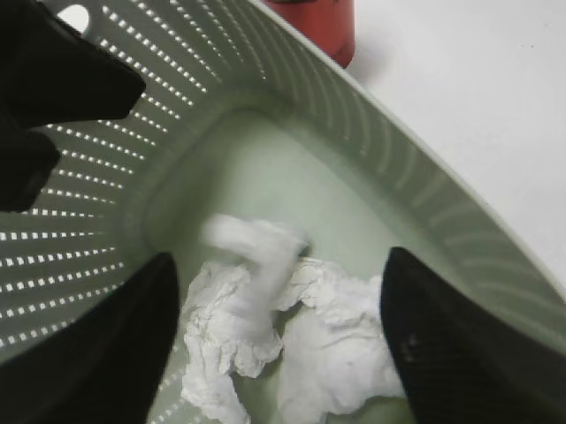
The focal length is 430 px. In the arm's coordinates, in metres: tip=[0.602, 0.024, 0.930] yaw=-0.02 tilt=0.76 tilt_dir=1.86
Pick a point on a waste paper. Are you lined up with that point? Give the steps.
Waste paper: pixel (301, 344)
Going straight down, the gripper lands at: (339, 303)
Gap right in the image ≈ -0.023 m
Gap up in the image ≈ -0.020 m
Image right, in the arm's axes = (cos(yaw), sin(yaw)) = (cos(-0.02), sin(-0.02)) = (1.000, -0.020)
Image up, in the arm's axes = (-sin(yaw), cos(yaw)) = (0.020, 1.000)
Move = gap right * image right + gap up * image up = -0.023 * (1.000, -0.020) + (-0.020) * (0.020, 1.000) = (-0.023, -0.020) m
Goal = tip + move = (0.602, 0.024) + (-0.023, -0.020) = (0.579, 0.004) m
Length of the move = sqrt((-0.023)^2 + (-0.020)^2) = 0.030 m
Lined up (within 0.02 m)? 0.030 >= 0.02, so no
